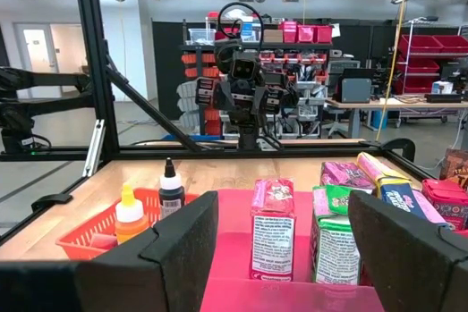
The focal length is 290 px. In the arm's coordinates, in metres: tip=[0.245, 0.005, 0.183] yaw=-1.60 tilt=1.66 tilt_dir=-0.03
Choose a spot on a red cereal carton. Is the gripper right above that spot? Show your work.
Red cereal carton: pixel (274, 204)
Going straight down, the gripper lands: below the image
Offset right in the image ≈ 0.006 m
Offset up in the image ≈ 0.138 m
Image right, in the arm's axes = (cos(yaw), sin(yaw)) = (cos(-1.60), sin(-1.60)) = (-0.029, -1.000)
Image up, in the arm's axes = (-sin(yaw), cos(yaw)) = (1.000, -0.029)
Move = offset right × image right + offset up × image up = 0.006 × (-0.029, -1.000) + 0.138 × (1.000, -0.029) = (0.138, -0.010) m
Target = tip + move = (0.245, 0.005) + (0.138, -0.010) = (0.383, -0.005) m
Distance to move = √(0.138² + (-0.010)²) = 0.138 m
Lined up (within 0.02 m)? 0.138 ≥ 0.02, so no
